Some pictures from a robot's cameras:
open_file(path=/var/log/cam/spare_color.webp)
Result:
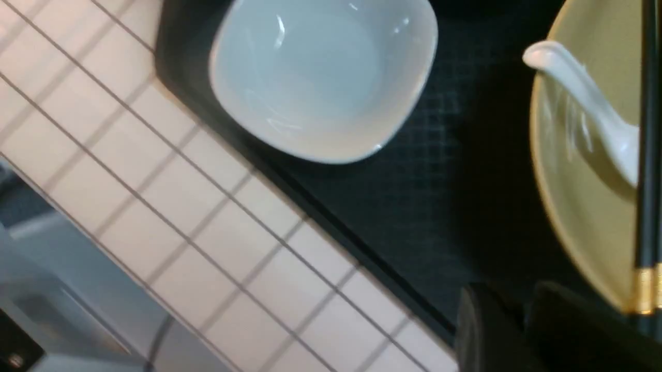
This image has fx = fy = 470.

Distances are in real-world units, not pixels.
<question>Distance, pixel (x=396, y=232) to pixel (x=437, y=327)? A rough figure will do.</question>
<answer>69 mm</answer>
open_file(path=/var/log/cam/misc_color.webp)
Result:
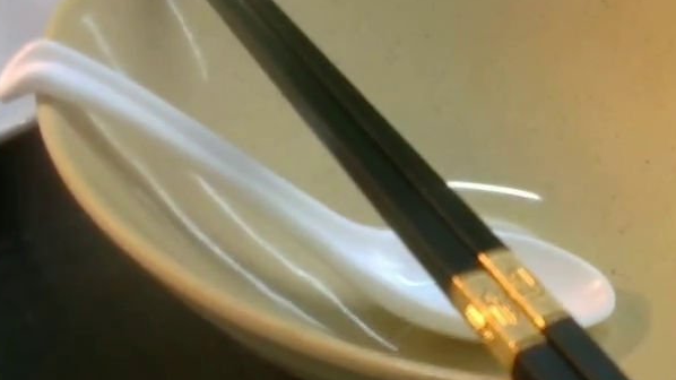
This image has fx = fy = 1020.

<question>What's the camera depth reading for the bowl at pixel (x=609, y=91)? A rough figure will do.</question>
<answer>316 mm</answer>
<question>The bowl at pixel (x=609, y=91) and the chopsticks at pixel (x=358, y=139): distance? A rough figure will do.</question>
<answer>148 mm</answer>
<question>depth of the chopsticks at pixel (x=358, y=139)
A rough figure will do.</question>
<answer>195 mm</answer>
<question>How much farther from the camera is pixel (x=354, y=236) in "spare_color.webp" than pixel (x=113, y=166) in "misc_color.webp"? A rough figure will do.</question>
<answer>97 mm</answer>
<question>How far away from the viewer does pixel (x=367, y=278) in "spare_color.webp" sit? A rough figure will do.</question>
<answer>319 mm</answer>
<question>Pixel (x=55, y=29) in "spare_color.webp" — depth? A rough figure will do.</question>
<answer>335 mm</answer>
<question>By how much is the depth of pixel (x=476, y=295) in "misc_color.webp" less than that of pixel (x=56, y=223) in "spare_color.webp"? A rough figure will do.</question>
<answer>172 mm</answer>
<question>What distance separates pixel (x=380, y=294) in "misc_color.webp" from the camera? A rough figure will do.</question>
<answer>253 mm</answer>
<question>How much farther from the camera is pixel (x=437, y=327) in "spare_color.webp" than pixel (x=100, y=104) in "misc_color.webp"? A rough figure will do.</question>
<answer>93 mm</answer>
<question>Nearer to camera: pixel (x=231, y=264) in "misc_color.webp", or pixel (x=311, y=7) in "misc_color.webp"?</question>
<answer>pixel (x=231, y=264) in "misc_color.webp"</answer>
